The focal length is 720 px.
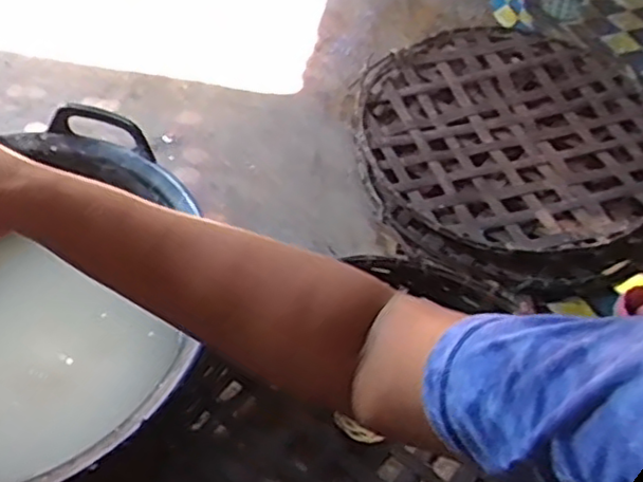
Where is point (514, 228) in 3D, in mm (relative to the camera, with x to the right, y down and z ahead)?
(240, -15, 912)

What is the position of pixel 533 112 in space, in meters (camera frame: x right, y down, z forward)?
(0.299, -0.182, 1.037)

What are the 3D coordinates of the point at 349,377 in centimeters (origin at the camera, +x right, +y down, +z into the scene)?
(1.6, 8.0, 42.4)

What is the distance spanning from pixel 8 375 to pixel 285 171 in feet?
1.520

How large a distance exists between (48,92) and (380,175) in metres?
0.523

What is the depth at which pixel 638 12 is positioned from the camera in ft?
3.955

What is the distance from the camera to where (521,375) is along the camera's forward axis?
335 millimetres

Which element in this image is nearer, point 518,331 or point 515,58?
point 518,331

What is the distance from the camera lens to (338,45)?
3.873 ft

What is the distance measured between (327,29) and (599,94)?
0.437m

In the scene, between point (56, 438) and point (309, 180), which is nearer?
point (56, 438)

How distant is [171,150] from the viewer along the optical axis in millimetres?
1024

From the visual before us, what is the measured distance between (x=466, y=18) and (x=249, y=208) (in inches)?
21.00

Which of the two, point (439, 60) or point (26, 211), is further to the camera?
point (439, 60)

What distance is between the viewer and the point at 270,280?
415 mm

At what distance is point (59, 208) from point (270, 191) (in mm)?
614

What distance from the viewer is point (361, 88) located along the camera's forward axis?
104.5 cm

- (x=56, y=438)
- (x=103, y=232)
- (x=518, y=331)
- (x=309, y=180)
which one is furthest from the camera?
(x=309, y=180)

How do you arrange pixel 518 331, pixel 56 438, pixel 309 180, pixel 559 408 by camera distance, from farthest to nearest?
pixel 309 180 > pixel 56 438 > pixel 518 331 > pixel 559 408

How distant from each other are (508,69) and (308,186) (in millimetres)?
350

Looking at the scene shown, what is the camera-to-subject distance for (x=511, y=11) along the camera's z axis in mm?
1197

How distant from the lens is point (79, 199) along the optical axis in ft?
1.297

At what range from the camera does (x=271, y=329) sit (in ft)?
1.376
